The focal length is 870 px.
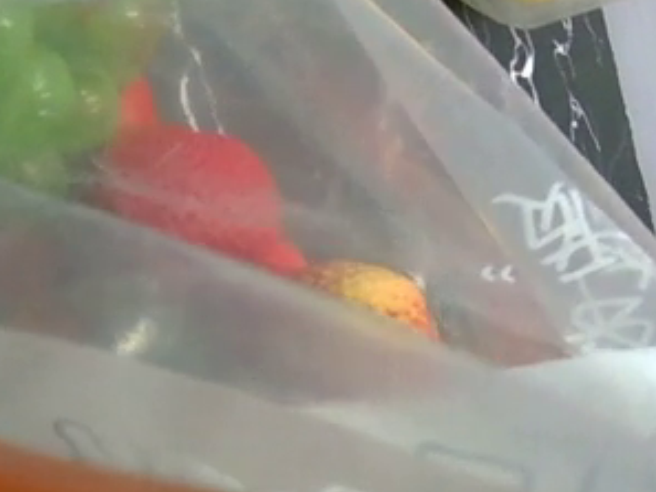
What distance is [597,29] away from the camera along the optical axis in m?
0.532

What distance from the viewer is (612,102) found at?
53.8cm

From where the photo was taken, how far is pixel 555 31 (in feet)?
1.601

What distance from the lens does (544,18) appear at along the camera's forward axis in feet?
1.324

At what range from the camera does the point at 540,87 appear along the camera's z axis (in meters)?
0.463
